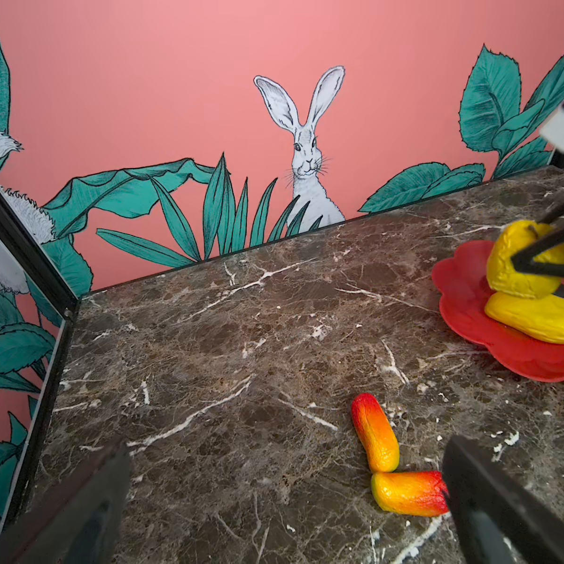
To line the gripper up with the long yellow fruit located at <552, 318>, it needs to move 0.326m to the right.
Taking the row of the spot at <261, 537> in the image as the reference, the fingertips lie above it.
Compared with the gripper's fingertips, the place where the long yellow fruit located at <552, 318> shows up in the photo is higher.
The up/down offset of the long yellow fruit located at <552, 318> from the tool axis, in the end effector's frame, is 0.131m down.
